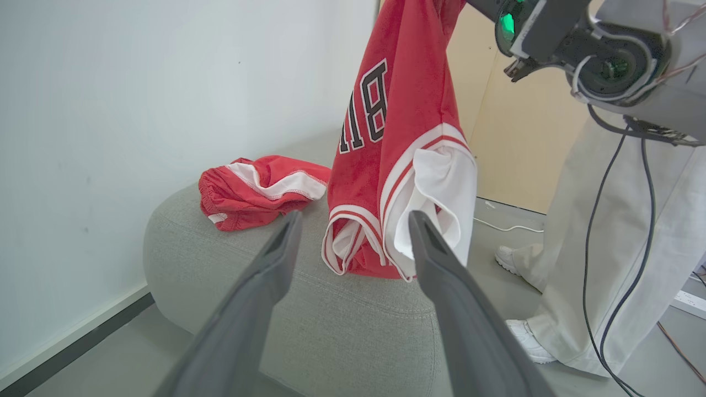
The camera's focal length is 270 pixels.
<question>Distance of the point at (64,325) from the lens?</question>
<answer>481 millimeters</answer>
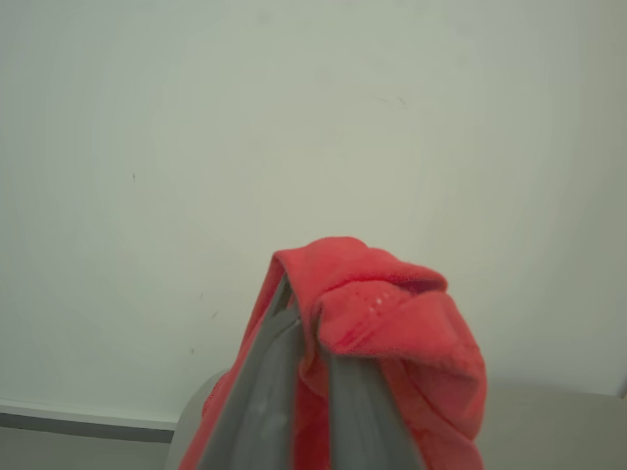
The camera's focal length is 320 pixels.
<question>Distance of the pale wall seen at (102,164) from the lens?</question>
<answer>566 millimeters</answer>
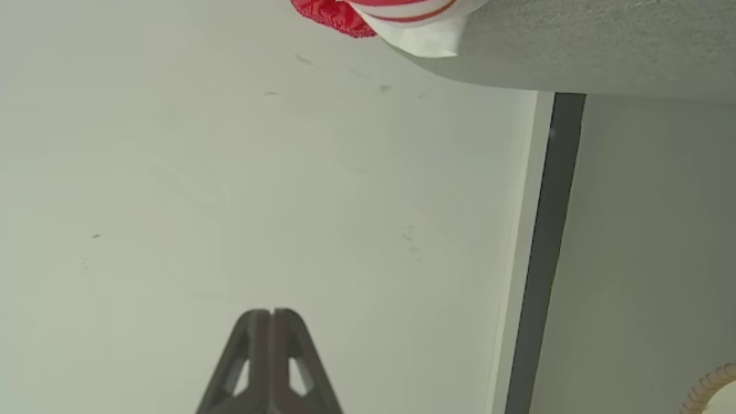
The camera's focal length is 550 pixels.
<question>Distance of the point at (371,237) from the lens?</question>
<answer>688 millimeters</answer>
